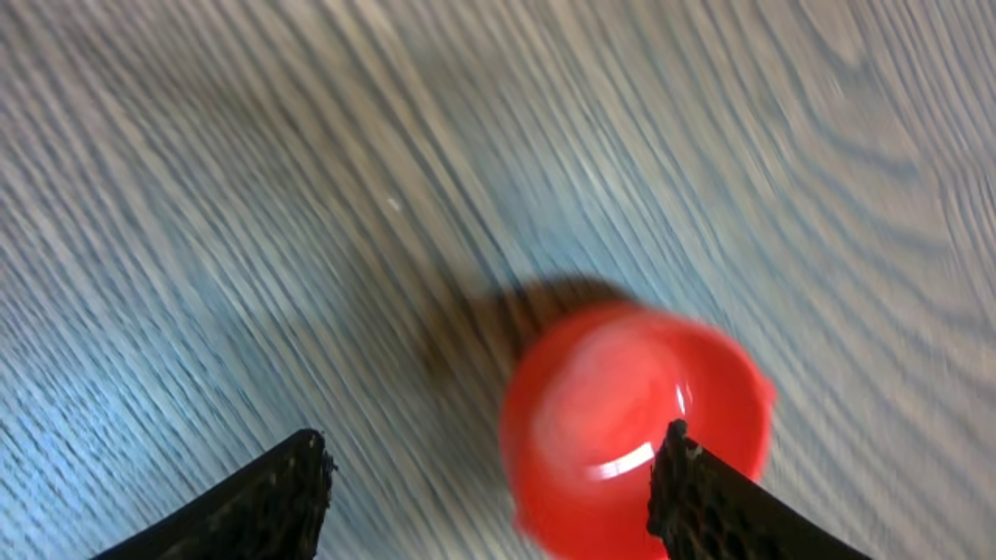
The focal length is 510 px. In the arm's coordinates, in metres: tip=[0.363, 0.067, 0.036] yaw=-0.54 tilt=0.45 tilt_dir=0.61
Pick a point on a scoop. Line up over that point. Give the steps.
Scoop: at (631, 367)
Where the gripper would land: (464, 396)
Offset right in the picture ≈ 0.042 m
Offset up in the picture ≈ 0.009 m
Picture right, in the arm's axes = (cos(yaw), sin(yaw)) = (cos(-0.54), sin(-0.54)) = (0.858, -0.514)
Picture up, in the arm's axes = (-sin(yaw), cos(yaw)) = (0.514, 0.858)
Move = offset right × picture right + offset up × picture up = 0.042 × (0.858, -0.514) + 0.009 × (0.514, 0.858) = (0.041, -0.014) m
New position = tip + move = (0.363, 0.067) + (0.041, -0.014) = (0.404, 0.053) m
Length of the move = √(0.041² + (-0.014)²) = 0.043 m
Already lined up (within 0.02 m)? 0.043 ≥ 0.02, so no
